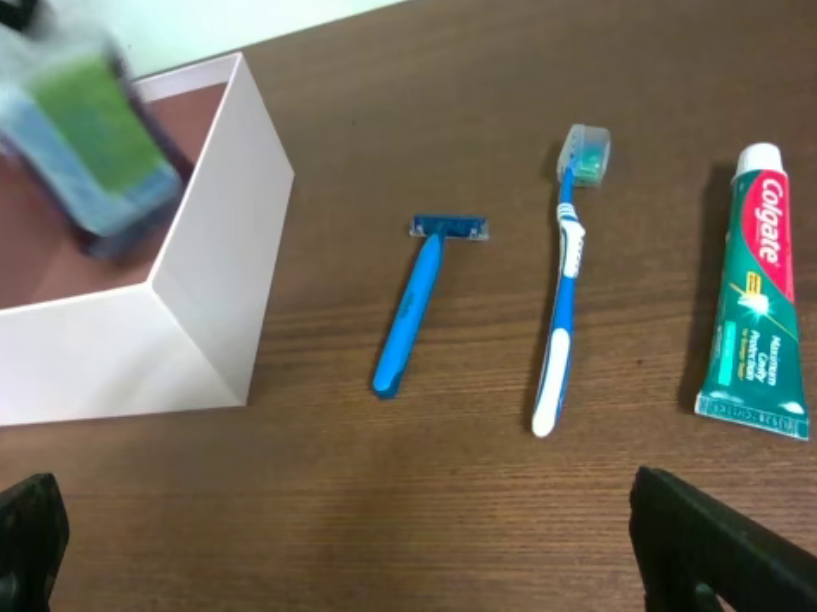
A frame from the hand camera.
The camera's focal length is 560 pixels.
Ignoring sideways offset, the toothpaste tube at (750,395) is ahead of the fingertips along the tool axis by 0.099 m.
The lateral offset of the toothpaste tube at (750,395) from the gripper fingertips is 0.151 m to the right.
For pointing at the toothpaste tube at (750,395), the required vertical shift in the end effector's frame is down.
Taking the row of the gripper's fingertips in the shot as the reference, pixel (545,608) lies below it.
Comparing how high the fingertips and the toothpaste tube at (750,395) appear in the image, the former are lower.
